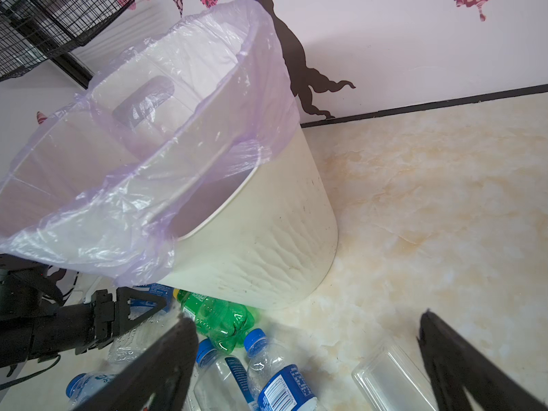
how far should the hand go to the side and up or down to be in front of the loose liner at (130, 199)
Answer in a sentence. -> The horizontal and vertical correction to target the loose liner at (130, 199) is 9.1 centimetres left and 3.2 centimetres up.
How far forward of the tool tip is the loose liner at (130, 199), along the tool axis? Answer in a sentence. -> For the fingertips to be even with the loose liner at (130, 199), the arm must advance 4.6 centimetres.
